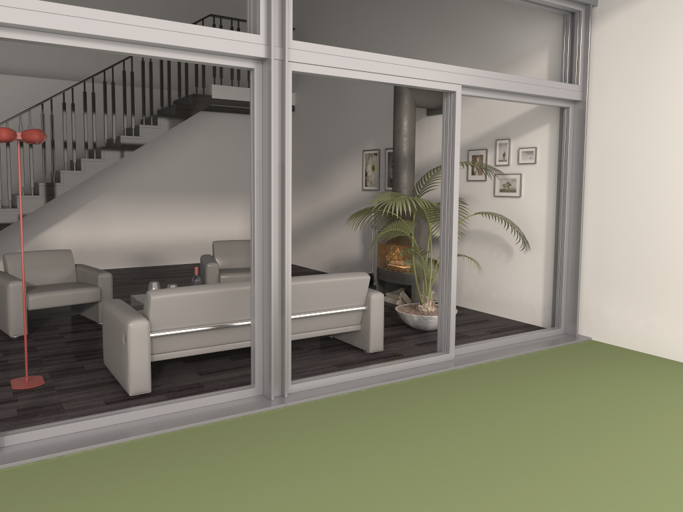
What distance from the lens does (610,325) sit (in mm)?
5386

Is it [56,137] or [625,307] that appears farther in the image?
[56,137]

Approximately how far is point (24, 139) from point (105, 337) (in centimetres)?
152

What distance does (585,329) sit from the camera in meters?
5.61

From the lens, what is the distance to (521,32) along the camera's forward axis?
20.1 feet

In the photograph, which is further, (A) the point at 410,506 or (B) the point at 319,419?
(B) the point at 319,419

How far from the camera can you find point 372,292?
4938mm

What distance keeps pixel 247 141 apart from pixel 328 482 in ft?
28.6

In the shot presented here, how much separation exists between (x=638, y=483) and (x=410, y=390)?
160cm

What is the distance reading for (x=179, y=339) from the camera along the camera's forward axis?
415cm

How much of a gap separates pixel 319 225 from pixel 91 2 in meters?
5.57

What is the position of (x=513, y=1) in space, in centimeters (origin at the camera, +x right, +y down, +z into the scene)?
(148, -200, 508)

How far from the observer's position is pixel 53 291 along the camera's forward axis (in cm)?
550

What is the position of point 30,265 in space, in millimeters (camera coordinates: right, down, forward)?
(-3145, 322, 5973)

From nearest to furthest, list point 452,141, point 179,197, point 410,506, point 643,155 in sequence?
point 410,506
point 452,141
point 643,155
point 179,197

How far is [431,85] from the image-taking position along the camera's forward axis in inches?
176

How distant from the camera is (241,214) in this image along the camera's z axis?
1094 centimetres

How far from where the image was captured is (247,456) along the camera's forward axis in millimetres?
3117

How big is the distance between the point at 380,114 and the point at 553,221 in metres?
3.20

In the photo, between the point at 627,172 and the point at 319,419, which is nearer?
the point at 319,419

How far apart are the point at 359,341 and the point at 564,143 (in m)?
2.67

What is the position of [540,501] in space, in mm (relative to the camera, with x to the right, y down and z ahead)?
(911, 1226, 2704)

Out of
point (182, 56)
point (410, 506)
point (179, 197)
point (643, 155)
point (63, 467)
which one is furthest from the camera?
point (179, 197)
